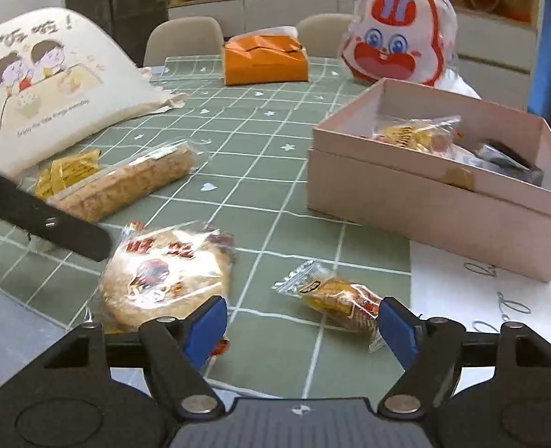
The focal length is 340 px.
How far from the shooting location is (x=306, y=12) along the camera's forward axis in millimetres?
1234

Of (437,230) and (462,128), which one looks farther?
(462,128)

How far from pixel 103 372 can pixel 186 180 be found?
10.51 inches

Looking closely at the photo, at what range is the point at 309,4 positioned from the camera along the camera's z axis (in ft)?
3.974

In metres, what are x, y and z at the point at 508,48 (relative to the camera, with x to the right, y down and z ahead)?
(0.916, -0.707, 1.010)

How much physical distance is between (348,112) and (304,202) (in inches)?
3.47

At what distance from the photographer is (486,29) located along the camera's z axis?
1.011 m

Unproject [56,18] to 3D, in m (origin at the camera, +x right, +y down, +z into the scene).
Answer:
(-0.348, -0.314, 0.381)

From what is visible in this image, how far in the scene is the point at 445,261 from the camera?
21.3 cm

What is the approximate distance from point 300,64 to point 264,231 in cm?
44.4

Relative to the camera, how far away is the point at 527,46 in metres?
0.966

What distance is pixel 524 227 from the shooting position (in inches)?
7.02

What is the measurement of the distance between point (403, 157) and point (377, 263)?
0.234 feet

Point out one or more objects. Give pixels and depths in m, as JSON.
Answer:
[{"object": "pink box", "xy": [436, 205], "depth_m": 0.210}, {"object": "small candy", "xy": [338, 295], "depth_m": 0.171}]

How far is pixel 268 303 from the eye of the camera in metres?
0.196

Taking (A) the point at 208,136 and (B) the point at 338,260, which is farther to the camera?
(A) the point at 208,136

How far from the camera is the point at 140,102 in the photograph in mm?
477

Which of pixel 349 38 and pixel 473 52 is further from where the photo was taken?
pixel 473 52
